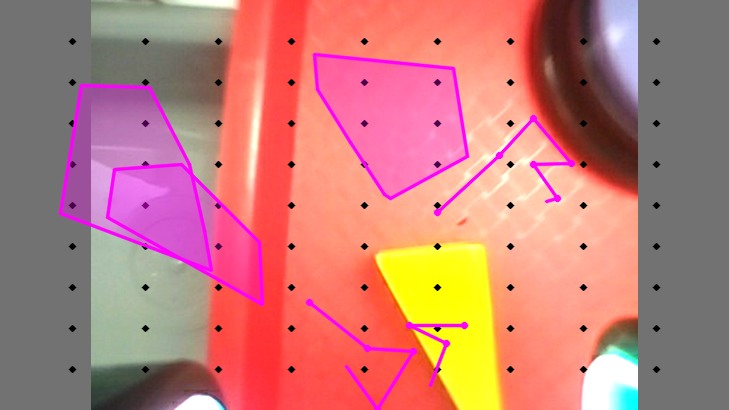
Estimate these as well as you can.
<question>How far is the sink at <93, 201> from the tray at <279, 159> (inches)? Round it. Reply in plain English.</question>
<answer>It's about 5 inches.</answer>
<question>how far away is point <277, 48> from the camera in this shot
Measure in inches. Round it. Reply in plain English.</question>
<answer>It's about 6 inches away.</answer>
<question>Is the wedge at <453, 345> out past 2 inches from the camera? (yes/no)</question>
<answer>yes</answer>
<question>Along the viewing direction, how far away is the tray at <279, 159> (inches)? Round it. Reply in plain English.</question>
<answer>Close to 6 inches.</answer>
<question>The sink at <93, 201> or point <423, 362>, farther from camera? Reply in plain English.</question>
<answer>The sink at <93, 201> sits farther back.</answer>
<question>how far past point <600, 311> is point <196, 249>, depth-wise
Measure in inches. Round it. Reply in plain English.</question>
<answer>I'd say 3 inches.</answer>
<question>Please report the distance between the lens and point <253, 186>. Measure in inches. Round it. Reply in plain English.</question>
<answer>5 inches, roughly.</answer>
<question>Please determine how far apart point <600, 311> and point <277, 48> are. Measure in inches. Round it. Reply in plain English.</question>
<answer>Best guess: 5 inches.</answer>
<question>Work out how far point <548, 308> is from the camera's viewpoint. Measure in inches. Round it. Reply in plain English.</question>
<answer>Depth: 6 inches.</answer>
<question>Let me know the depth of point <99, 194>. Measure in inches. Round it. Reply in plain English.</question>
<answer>Looks like 8 inches.</answer>
